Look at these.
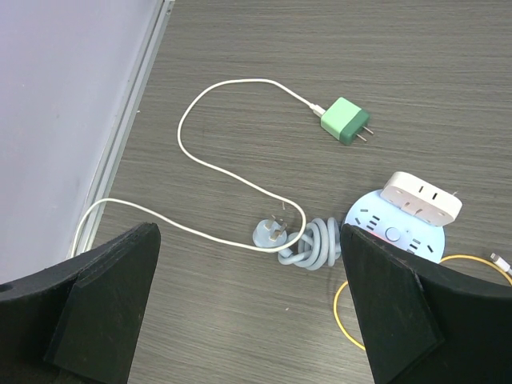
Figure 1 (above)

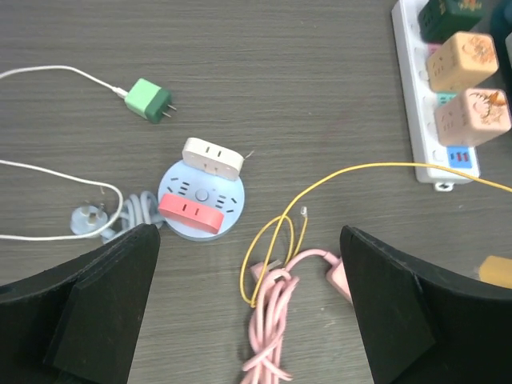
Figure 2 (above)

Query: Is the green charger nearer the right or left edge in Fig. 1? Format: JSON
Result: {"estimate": "right"}
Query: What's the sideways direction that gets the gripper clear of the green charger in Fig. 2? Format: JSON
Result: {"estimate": "right"}
